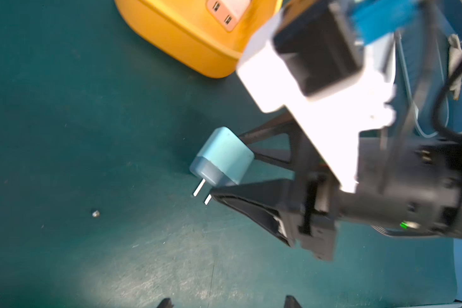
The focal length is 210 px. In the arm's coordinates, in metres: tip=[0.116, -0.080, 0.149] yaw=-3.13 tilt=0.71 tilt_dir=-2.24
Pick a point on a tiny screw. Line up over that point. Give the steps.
Tiny screw: pixel (95, 213)
Going straight down, the gripper lands at: (163, 237)
Gap right in the picture ≈ -0.061 m
Gap up in the picture ≈ 0.027 m
Picture right, in the arm's axes = (cos(yaw), sin(yaw)) = (cos(-3.13), sin(-3.13)) = (-1.000, -0.012)
Picture up, in the arm's axes = (-sin(yaw), cos(yaw)) = (0.012, -1.000)
Move = gap right × picture right + gap up × picture up = -0.061 × (-1.000, -0.012) + 0.027 × (0.012, -1.000) = (0.061, -0.026) m
Target = tip + move = (0.116, -0.080) + (0.061, -0.026) = (0.177, -0.106) m
Length of the move = √(0.061² + (-0.026)²) = 0.066 m
Lined up before the move (within 0.02 m)? 0.066 ≥ 0.02, so no
